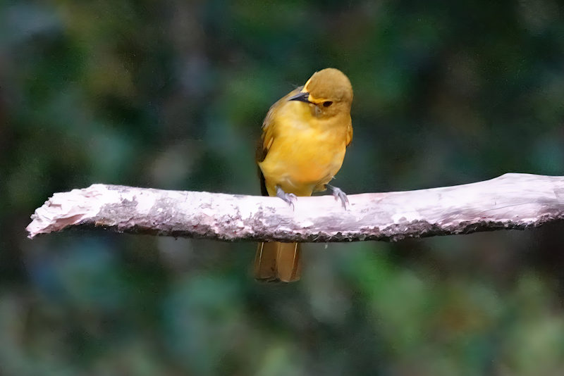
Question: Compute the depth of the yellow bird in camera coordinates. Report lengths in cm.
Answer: 68.9

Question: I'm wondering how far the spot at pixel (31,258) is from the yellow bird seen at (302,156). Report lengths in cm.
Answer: 24.4

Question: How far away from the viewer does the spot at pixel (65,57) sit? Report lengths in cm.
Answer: 73.8

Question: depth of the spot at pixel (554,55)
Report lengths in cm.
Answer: 79.1

